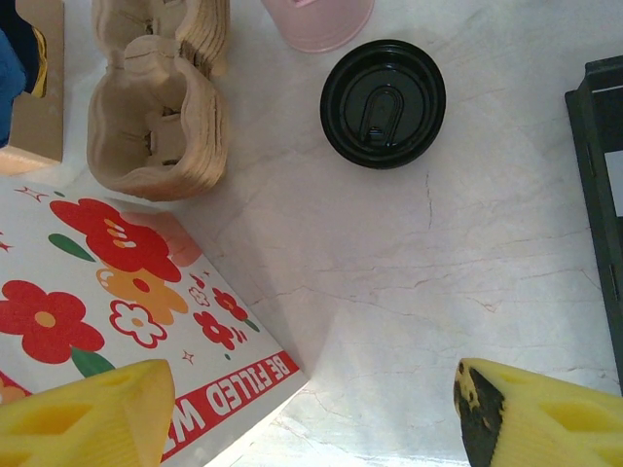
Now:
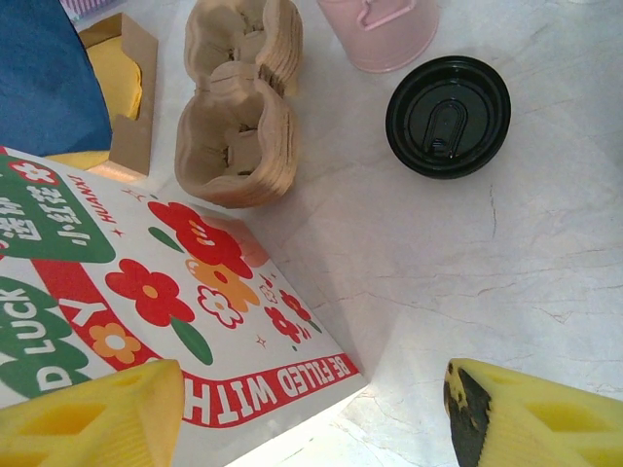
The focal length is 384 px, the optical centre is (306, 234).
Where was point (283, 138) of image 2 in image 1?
[210, 125]
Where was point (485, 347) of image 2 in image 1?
[421, 339]
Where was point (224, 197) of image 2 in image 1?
[146, 191]
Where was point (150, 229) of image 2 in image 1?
[51, 236]
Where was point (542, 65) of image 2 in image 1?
[476, 52]
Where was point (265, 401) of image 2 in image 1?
[190, 428]
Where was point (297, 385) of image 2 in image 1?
[229, 400]
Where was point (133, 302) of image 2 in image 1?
[19, 337]
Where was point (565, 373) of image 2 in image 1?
[494, 359]
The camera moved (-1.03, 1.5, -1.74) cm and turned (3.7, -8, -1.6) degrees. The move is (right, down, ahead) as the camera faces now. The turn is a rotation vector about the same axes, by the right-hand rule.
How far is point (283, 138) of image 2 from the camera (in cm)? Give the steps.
Same point in image 1: (210, 125)
Lens distortion: small
Corrected for the turn = (210, 125) rotated by (-3.7, 8, 1.6) degrees = (269, 152)
Disparity in x = 269 - 283 = -14 px
Pixels from centre = 269 - 306 = -37 px
Depth = (focal length * move right - pixels from centre * move ahead) / disparity = (384 * (-1.03) - (-37) * (-1.74)) / (-14) = (-395.52 - 64.38) / (-14) = -459.9 / (-14) = 32.9 cm
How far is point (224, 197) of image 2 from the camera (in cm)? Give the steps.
Same point in image 1: (146, 191)
Lens distortion: small
Corrected for the turn = (146, 191) rotated by (-3.7, 8, 1.6) degrees = (207, 214)
Disparity in x = 207 - 224 = -17 px
Pixels from centre = 207 - 306 = -99 px
Depth = (focal length * move right - pixels from centre * move ahead) / disparity = (384 * (-1.03) - (-99) * (-1.74)) / (-17) = (-395.52 - 172.26) / (-17) = -567.78 / (-17) = 33.4 cm
